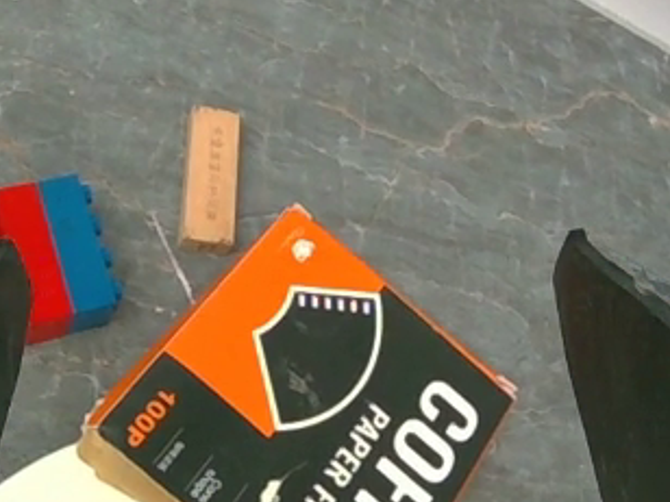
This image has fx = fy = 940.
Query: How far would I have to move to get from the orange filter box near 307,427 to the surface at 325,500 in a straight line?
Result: 0.029 metres
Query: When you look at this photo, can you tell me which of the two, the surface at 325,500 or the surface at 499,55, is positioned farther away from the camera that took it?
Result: The surface at 499,55
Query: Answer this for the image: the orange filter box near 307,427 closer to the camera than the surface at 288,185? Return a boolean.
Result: True
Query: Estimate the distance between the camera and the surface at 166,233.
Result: 0.458 metres
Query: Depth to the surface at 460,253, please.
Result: 0.514 metres
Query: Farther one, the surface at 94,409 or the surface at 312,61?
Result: The surface at 312,61
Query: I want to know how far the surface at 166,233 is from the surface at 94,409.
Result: 0.109 metres
